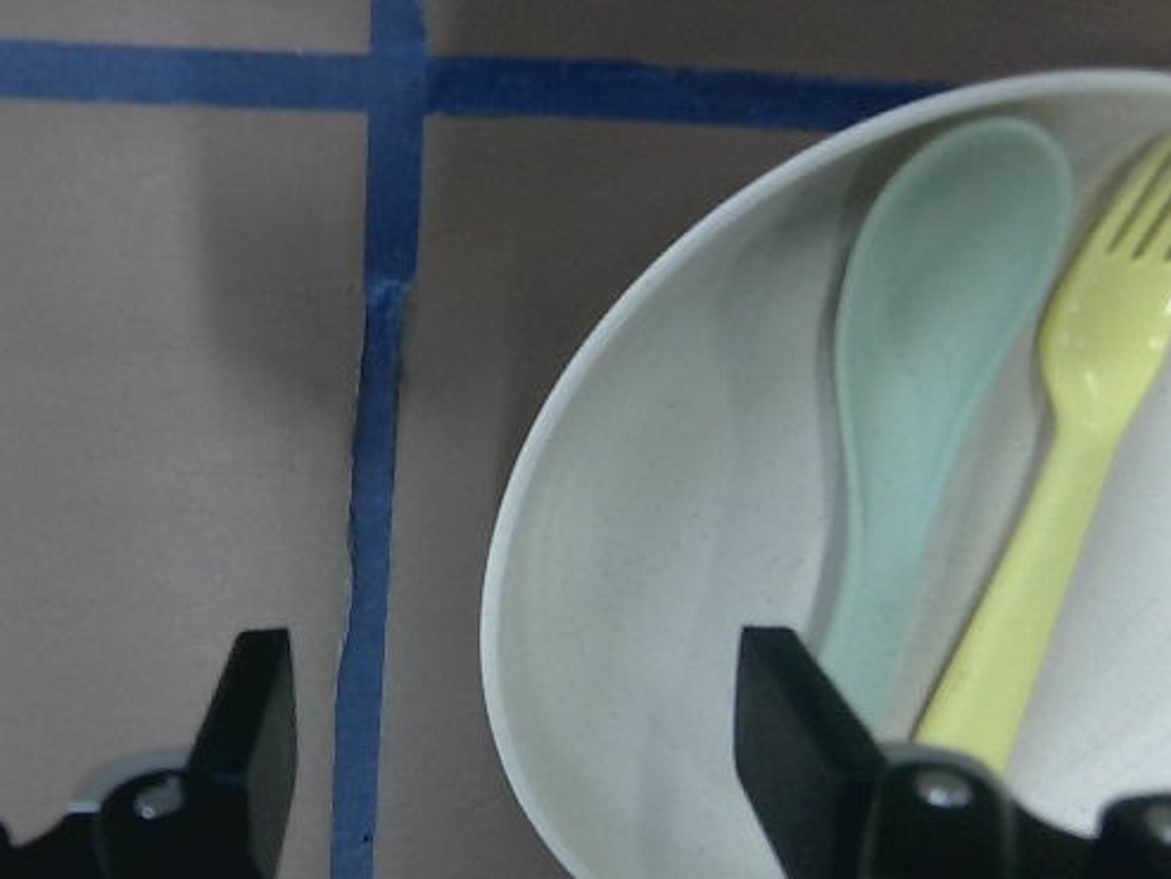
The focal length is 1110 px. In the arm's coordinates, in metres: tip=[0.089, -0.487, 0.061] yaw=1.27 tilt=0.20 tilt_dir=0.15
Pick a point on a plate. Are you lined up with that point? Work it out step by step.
Plate: at (668, 519)
Spot straight below the gripper: (470, 477)
Offset right in the picture ≈ 0.041 m
Offset up in the picture ≈ -0.011 m
Picture right, in the arm's axes = (cos(yaw), sin(yaw)) = (cos(1.27), sin(1.27)) = (0.296, 0.955)
Picture up, in the arm's axes = (-sin(yaw), cos(yaw)) = (-0.955, 0.296)
Move = offset right × picture right + offset up × picture up = 0.041 × (0.296, 0.955) + (-0.011) × (-0.955, 0.296) = (0.023, 0.036) m
New position = tip + move = (0.089, -0.487) + (0.023, 0.036) = (0.112, -0.451) m
Length of the move = √(0.023² + 0.036²) = 0.043 m
Lined up (within 0.02 m)? 0.043 ≥ 0.02, so no
